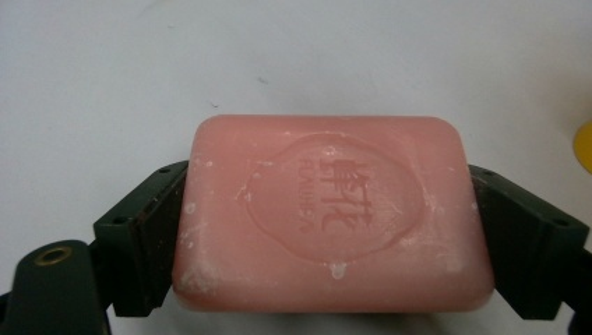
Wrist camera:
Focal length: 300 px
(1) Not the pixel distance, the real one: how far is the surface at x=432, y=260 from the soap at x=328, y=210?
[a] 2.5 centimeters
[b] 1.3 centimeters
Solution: a
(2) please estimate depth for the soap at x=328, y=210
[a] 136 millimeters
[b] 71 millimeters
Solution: b
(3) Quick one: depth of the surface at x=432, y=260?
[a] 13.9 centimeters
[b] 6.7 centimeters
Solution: b
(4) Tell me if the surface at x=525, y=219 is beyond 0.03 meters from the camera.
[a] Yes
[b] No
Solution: a
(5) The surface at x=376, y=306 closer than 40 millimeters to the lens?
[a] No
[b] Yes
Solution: a
